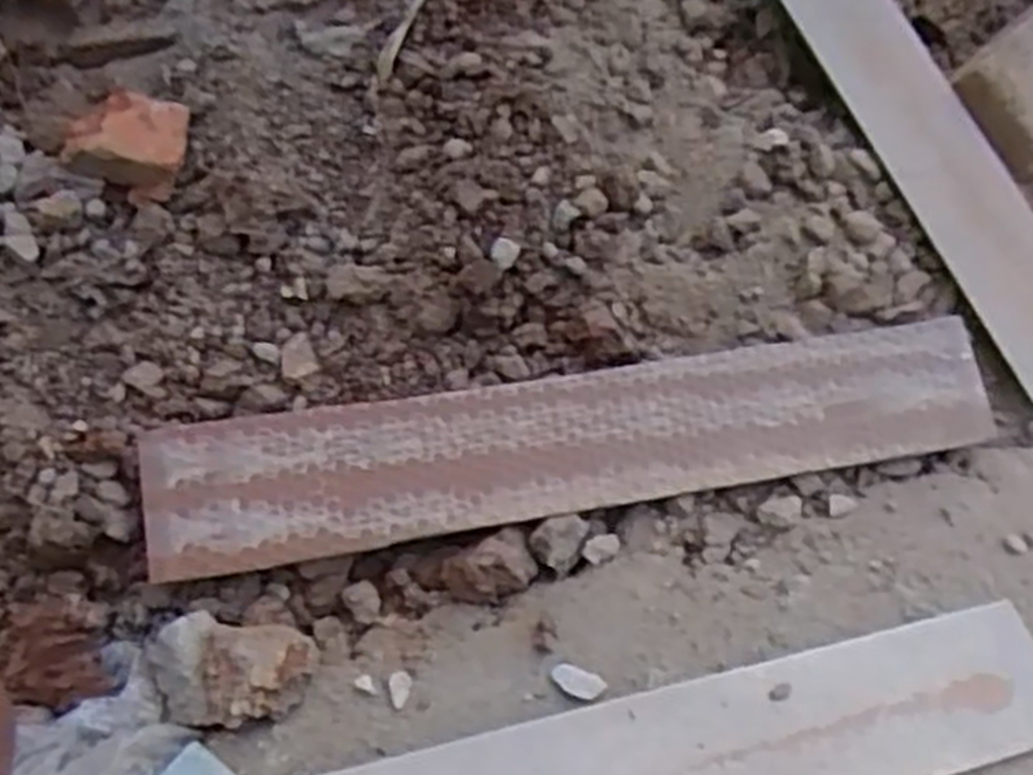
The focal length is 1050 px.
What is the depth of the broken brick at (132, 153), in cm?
72.4
